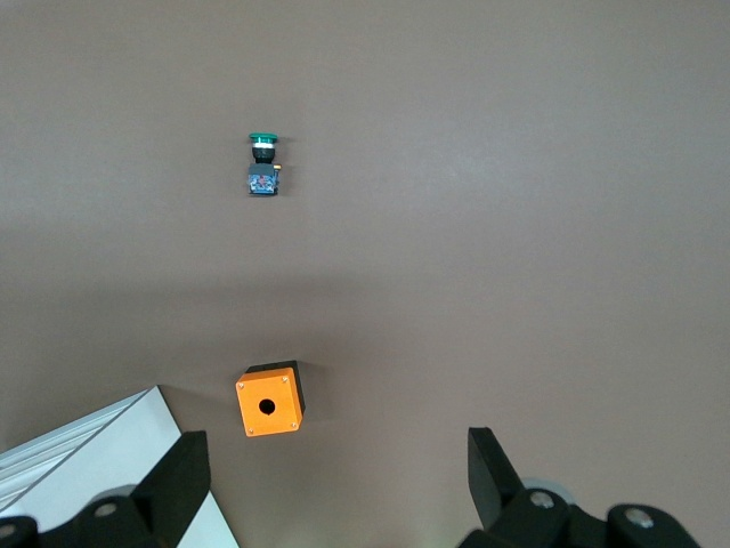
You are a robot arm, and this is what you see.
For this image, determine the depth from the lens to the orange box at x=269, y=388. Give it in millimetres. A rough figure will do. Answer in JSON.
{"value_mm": 579}

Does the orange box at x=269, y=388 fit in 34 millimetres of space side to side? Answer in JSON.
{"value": false}

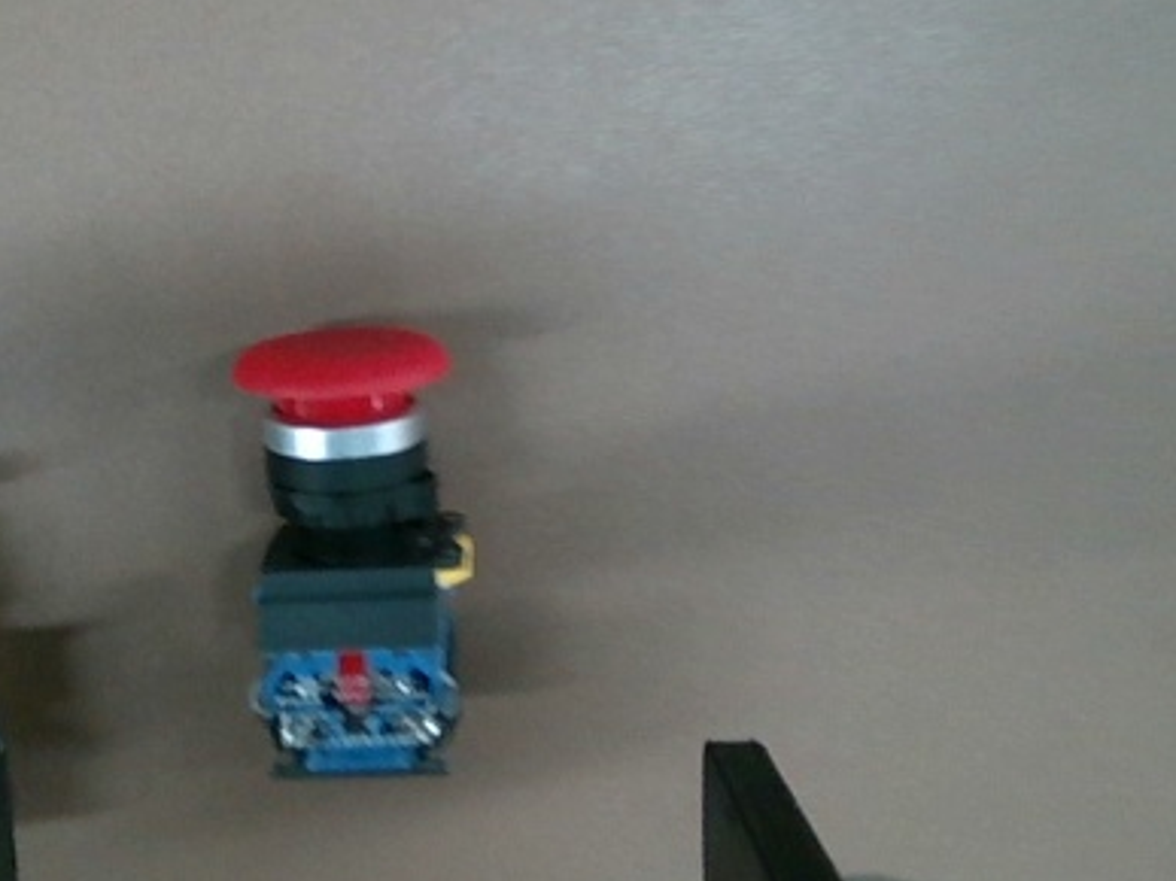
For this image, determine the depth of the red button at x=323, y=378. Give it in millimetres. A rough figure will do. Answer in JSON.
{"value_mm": 203}

